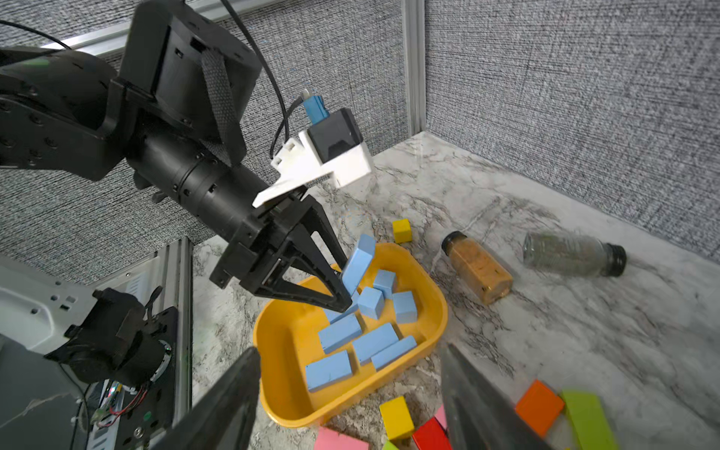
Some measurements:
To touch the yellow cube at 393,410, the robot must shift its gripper 4.7 cm to the right, 21.8 cm down and 10.1 cm forward.
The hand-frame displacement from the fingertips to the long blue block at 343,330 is 1.3 cm to the left, 21.9 cm down and 20.3 cm forward.
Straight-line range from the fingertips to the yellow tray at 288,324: 34.3 cm.
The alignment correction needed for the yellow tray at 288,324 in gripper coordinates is 10.2 cm to the left and 23.5 cm down.
